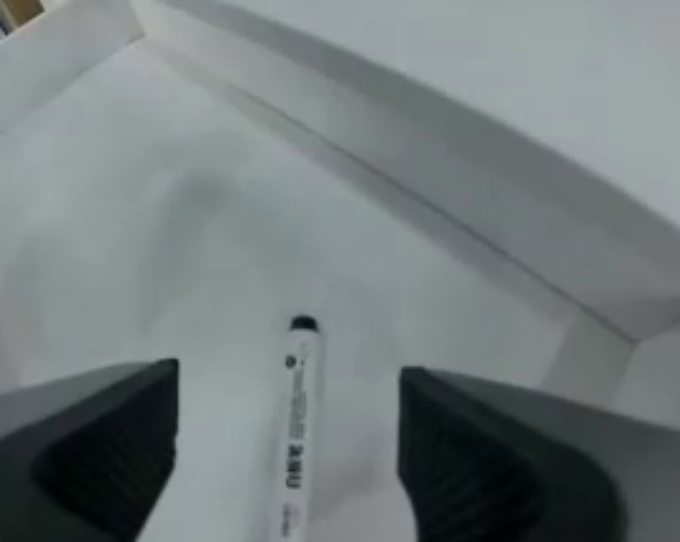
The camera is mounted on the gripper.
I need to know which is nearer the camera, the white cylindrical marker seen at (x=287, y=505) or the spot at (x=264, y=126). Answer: The white cylindrical marker seen at (x=287, y=505).
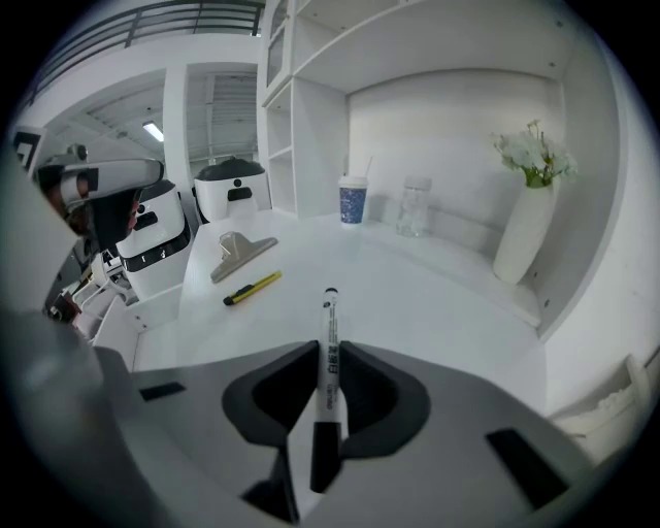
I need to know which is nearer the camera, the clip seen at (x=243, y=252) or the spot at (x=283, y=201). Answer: The clip seen at (x=243, y=252).
